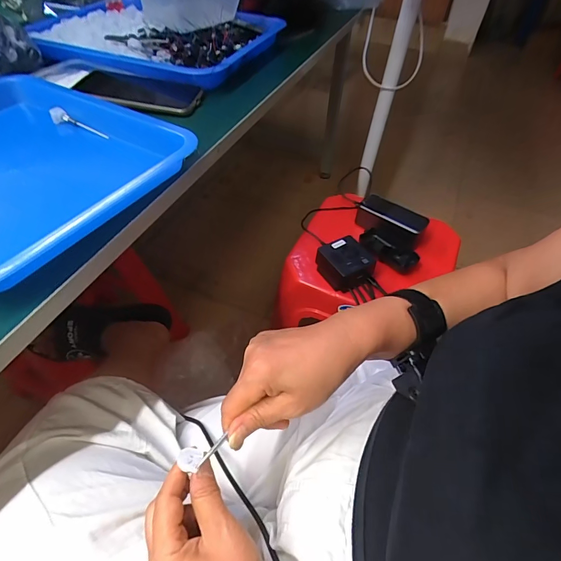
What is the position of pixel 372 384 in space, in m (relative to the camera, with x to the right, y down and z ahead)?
(0.102, 0.115, 0.395)

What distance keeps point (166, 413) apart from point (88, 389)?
0.305 feet

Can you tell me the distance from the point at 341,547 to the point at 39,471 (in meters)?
0.256

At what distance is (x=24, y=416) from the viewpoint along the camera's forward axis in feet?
3.200

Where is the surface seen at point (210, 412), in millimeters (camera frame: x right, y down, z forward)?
(-86, 162, 437)

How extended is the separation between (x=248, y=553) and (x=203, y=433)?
185 mm

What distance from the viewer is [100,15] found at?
0.632m

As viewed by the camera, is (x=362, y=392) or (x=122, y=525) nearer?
(x=122, y=525)

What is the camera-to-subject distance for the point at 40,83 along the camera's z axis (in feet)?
1.498

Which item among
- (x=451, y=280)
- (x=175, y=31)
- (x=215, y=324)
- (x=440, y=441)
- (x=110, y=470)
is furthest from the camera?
(x=215, y=324)

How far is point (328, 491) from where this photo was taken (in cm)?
30.0

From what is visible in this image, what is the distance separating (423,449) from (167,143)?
38.0cm

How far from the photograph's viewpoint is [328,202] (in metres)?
0.742

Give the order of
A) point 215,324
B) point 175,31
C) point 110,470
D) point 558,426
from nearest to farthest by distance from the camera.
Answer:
point 558,426
point 110,470
point 175,31
point 215,324

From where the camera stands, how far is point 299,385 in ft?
0.891

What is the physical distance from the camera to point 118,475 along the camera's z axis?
31.7cm

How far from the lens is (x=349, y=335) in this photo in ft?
0.970

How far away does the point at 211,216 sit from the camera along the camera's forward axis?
1.388 metres

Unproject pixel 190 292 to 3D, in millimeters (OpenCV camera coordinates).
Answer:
(-283, 37, 1125)

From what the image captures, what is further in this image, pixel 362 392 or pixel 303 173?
pixel 303 173

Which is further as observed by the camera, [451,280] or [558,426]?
[451,280]

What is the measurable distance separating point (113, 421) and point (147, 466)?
2.30 inches

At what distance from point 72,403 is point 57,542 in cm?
14.5
